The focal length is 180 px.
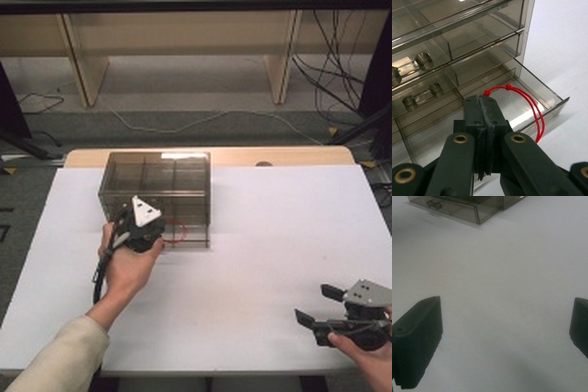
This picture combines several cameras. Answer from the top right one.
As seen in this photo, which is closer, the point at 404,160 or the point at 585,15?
the point at 404,160

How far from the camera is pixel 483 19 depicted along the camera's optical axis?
0.14m

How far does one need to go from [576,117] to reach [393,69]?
18.4 cm

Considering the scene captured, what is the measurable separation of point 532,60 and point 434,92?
0.510ft

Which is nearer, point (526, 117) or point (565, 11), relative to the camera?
point (526, 117)

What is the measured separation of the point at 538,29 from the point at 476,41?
0.19m

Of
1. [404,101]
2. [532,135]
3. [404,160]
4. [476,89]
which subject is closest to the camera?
[404,101]

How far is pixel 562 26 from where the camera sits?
1.004 feet

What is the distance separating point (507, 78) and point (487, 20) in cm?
9.4

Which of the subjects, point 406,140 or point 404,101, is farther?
point 406,140

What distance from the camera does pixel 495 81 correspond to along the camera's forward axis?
0.735 feet

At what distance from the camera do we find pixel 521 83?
22.1cm

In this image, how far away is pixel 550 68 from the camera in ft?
0.80

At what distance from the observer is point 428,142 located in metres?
0.18

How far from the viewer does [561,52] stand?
26.5 cm

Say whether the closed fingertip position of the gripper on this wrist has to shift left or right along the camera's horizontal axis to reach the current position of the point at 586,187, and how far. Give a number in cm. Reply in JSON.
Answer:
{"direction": "right", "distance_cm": 3.4}

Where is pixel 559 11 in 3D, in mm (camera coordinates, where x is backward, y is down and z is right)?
(-335, -154, 122)

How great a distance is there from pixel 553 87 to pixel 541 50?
7.0cm

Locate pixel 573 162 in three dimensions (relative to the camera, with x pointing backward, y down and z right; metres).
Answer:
(-0.173, 0.058, 0.075)

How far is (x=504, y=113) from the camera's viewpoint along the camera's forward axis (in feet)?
0.66

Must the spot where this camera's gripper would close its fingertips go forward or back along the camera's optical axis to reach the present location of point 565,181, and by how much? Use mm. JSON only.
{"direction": "back", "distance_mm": 62}

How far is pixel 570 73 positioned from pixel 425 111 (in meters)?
0.19

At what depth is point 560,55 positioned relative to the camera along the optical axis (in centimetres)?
26.1

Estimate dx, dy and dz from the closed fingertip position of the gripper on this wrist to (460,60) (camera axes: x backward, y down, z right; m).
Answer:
(-0.038, -0.040, -0.019)

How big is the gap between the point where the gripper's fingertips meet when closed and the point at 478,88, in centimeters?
10.7

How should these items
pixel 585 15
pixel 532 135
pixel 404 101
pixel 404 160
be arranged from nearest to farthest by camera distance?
pixel 404 101 → pixel 404 160 → pixel 532 135 → pixel 585 15

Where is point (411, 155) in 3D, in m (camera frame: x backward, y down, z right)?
(-0.168, 0.058, -0.079)
